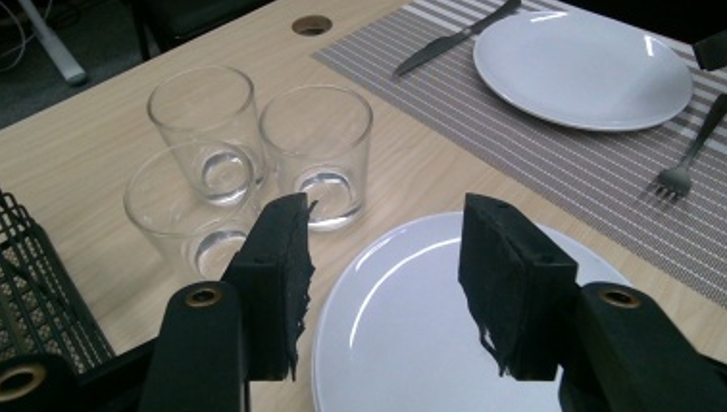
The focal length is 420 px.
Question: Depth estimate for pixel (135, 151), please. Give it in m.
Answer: 0.373

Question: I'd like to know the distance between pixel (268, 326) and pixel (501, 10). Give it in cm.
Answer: 54.2

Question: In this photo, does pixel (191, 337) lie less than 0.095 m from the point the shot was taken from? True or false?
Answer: true

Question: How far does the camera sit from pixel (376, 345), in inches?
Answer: 10.0

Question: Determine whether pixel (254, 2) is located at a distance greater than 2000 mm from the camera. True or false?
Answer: false

